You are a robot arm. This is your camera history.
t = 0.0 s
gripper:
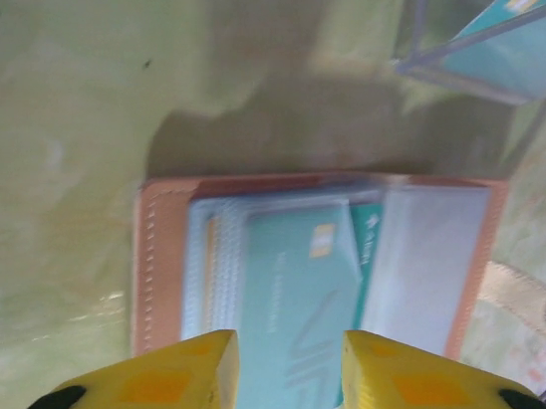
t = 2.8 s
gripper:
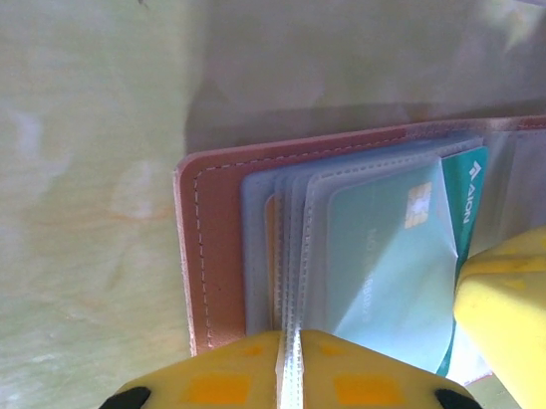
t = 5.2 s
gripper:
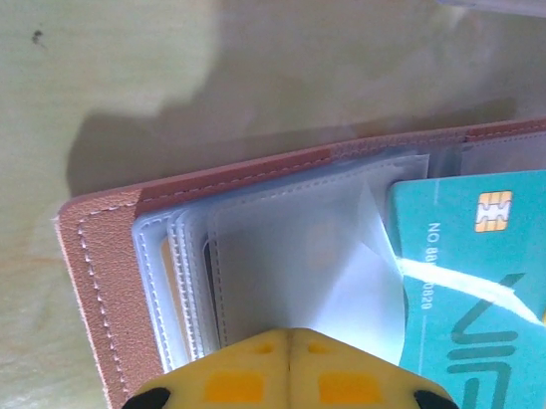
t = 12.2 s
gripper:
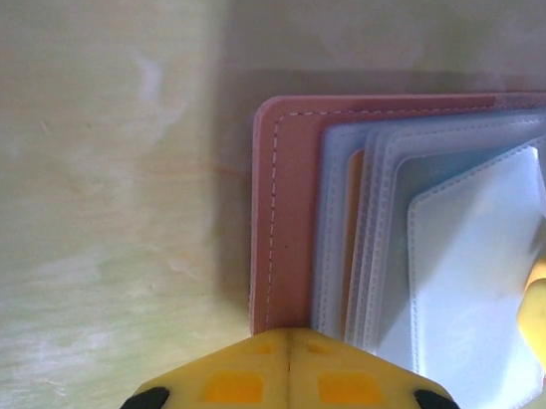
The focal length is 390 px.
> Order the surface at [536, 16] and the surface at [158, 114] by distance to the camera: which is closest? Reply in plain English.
I'd say the surface at [158, 114].
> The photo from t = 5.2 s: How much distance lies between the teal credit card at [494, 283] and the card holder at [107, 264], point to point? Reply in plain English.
I'd say 9.8 cm.
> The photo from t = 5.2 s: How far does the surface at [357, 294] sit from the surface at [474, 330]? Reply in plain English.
Straight line: 4.2 cm.
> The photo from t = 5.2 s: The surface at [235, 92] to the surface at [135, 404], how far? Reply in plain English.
Roughly 5.9 cm.
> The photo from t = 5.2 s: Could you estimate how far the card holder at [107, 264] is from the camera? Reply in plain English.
It's 7.5 cm away.
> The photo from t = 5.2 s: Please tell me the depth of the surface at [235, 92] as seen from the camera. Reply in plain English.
Roughly 7.9 cm.
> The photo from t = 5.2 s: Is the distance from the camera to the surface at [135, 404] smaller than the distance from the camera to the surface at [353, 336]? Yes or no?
Yes.
